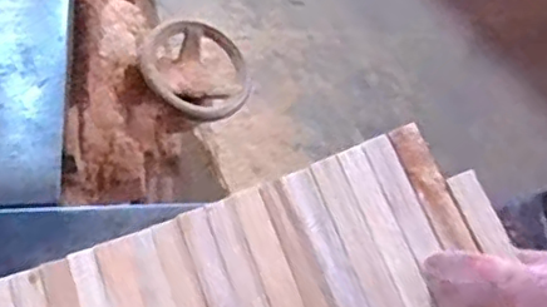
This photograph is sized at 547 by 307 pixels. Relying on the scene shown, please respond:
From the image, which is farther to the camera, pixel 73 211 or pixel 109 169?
pixel 109 169

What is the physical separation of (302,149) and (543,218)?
0.855 meters

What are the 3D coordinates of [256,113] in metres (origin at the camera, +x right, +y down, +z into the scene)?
(-0.034, -0.074, 1.336)

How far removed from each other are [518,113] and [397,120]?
303 mm

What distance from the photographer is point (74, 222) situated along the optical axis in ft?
1.516

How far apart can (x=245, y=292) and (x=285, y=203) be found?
2.29 inches

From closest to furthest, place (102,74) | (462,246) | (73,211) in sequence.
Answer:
(462,246), (73,211), (102,74)

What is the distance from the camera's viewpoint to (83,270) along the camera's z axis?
39.9cm

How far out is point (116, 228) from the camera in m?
0.464

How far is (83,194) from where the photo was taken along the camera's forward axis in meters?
0.575

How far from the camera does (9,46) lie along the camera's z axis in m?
0.510

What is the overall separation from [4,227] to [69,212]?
1.76 inches

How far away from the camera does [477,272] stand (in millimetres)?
383

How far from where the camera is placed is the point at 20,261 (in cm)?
45.3

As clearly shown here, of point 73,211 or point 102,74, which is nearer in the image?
point 73,211

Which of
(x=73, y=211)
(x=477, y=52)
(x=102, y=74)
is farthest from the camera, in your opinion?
(x=477, y=52)

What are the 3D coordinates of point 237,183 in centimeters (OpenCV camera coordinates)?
(-6.8, 5.6, 132.4)

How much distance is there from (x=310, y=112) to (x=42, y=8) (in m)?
0.849

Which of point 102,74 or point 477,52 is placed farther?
point 477,52

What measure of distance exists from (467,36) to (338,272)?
3.774 feet

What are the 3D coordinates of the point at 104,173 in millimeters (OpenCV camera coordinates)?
(-140, 17, 579)

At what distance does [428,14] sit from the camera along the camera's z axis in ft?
4.854

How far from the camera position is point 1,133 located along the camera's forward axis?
0.486m
